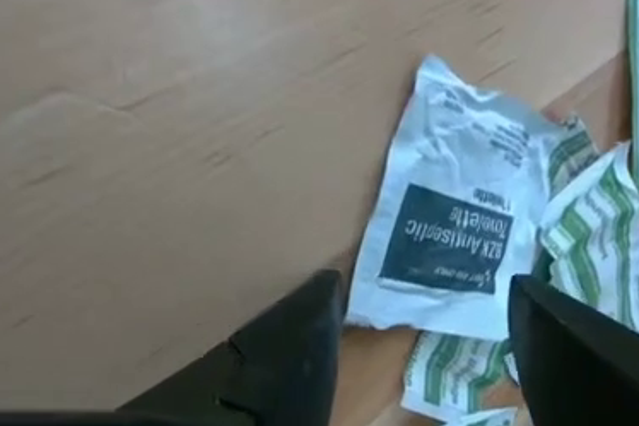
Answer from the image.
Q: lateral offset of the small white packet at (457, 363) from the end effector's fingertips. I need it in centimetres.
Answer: right: 1 centimetre
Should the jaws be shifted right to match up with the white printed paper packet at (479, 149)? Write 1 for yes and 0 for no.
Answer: 1
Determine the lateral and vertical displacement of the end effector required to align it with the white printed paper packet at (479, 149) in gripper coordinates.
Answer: right: 1.2 centimetres and up: 2.7 centimetres
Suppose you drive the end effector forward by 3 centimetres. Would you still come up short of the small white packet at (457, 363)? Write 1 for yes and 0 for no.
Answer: 0
